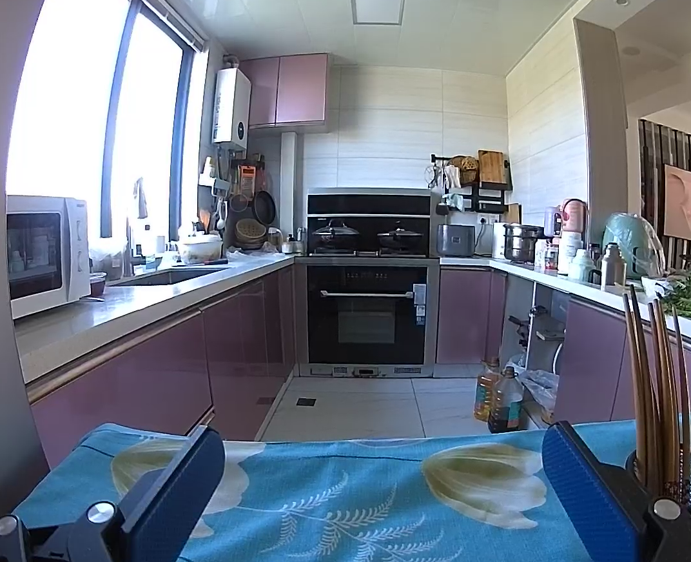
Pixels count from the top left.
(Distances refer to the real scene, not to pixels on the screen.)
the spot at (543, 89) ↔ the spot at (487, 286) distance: 1.36 m
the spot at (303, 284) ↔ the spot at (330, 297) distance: 0.19 m
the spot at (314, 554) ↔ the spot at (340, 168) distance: 2.91 m
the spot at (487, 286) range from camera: 2.42 m
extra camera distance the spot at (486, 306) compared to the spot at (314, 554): 2.20 m
